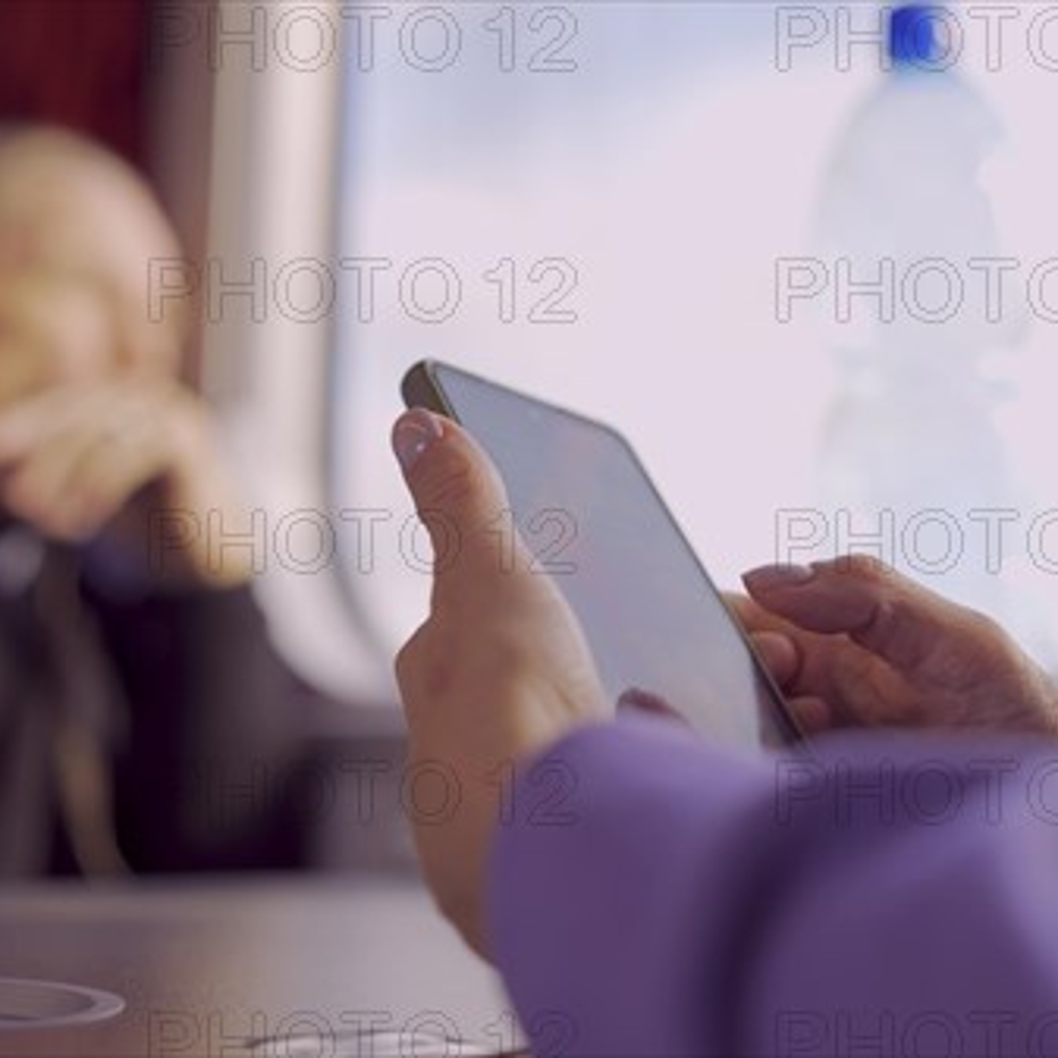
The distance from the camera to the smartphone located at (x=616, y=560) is 65.0cm.
